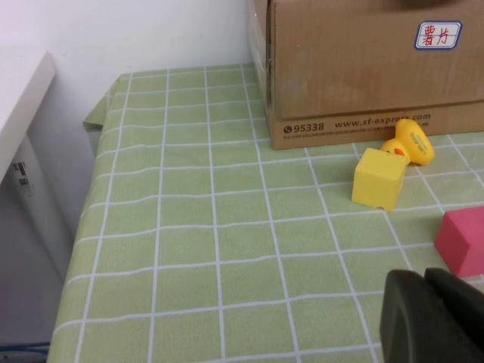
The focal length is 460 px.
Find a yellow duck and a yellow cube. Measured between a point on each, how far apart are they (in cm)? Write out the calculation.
Yellow duck: pixel (411, 143), depth ~ 40.5 cm
Yellow cube: pixel (380, 169), depth ~ 37.4 cm
Gap in the image plane ~ 4.4 cm
Depth gap = 40.5 - 37.4 = 3.1 cm
Total distance = sqrt(gap in the image plane**2 + depth gap**2) = sqrt(4.4**2 + 3.1**2) = 5.4 cm
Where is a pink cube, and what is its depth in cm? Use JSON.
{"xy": [459, 242], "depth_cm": 32.5}
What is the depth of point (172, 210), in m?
0.399
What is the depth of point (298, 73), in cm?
39.9
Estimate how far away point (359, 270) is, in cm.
34.4
